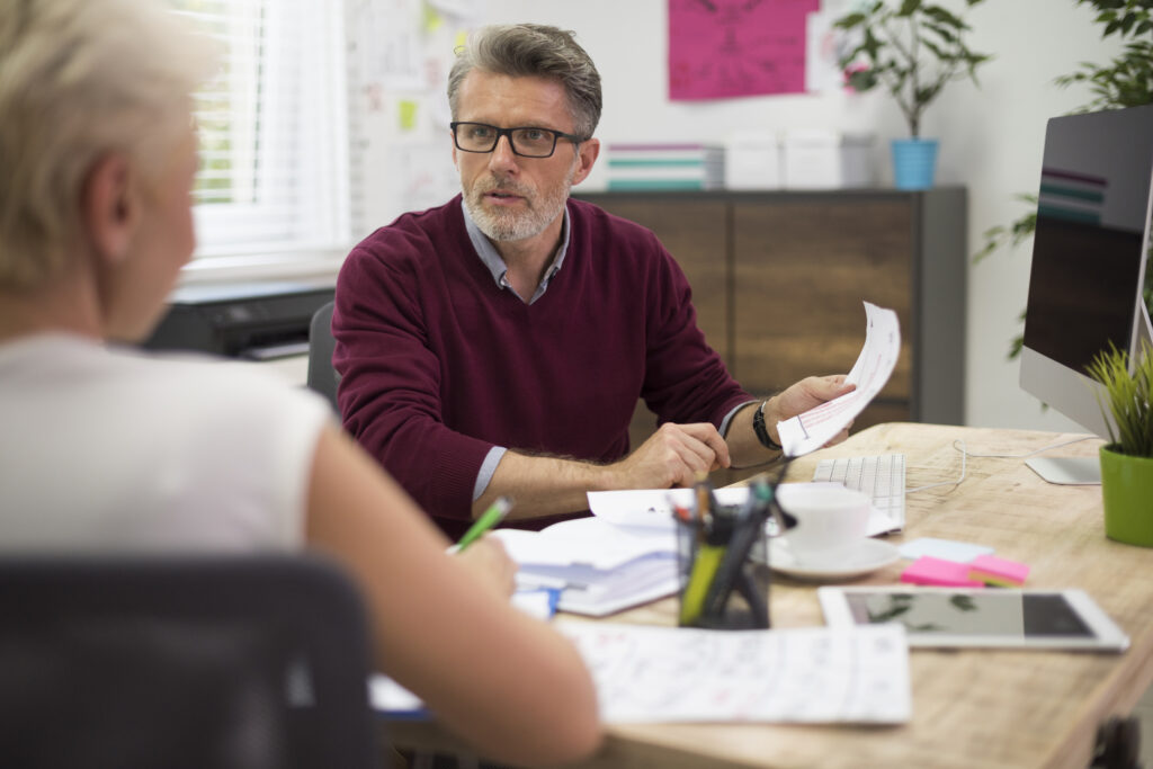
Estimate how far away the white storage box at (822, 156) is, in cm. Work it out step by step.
Endpoints: (783, 162), (874, 162)
Physical span ≈ 28.5 cm
Span in pixels = 874 − 783 = 91 px
Focal length ≈ 1140 px
Depth = focal length × physical span ÷ span in pixels = 1140 × 28.5 ÷ 91 = 357.0 cm
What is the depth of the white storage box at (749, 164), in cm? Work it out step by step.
Endpoints: (753, 131), (753, 190)
Physical span ≈ 18.8 cm
Span in pixels = 190 − 131 = 59 px
Depth = focal length × physical span ÷ span in pixels = 1140 × 18.8 ÷ 59 = 363.3 cm
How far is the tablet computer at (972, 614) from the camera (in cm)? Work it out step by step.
Endpoints: (821, 614), (1114, 622)
Physical span ≈ 28.0 cm
Span in pixels = √((1114 − 821)² + (622 − 614)²) = 293 px
Depth = focal length × physical span ÷ span in pixels = 1140 × 28.0 ÷ 293 = 108.9 cm
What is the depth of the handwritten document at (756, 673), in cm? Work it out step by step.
Endpoints: (589, 668), (909, 673)
Physical span ≈ 26.8 cm
Span in pixels = √((909 − 589)² + (673 − 668)²) = 320 px
Depth = focal length × physical span ÷ span in pixels = 1140 × 26.8 ÷ 320 = 95.5 cm
